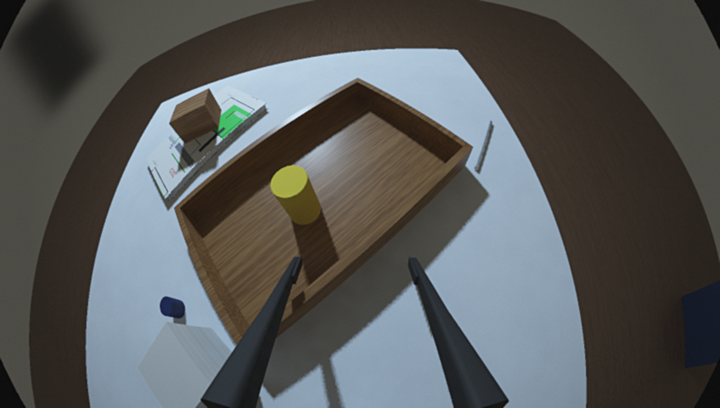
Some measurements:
### How far is the block @ (x=196, y=116) from me, looking through this camera?
245mm

### How far would I have to move to get from the block @ (x=196, y=116) to the tray @ (x=351, y=183) in a straight line?
219mm

### Which one is deeper in the image, the cylinder @ (x=296, y=195) or the book @ (x=198, y=151)?
the book

### How far is the cube @ (x=182, y=364) from where the picture was taken?
104mm

### How much is the distance from the spot at pixel (x=586, y=111) to the spot at pixel (x=173, y=201)?
2649mm

### How much further away from here is the spot at pixel (x=586, y=111) than the cap @ (x=171, y=307)?
1228mm

### what is distance of the spot at pixel (x=135, y=184) to the camera
261mm

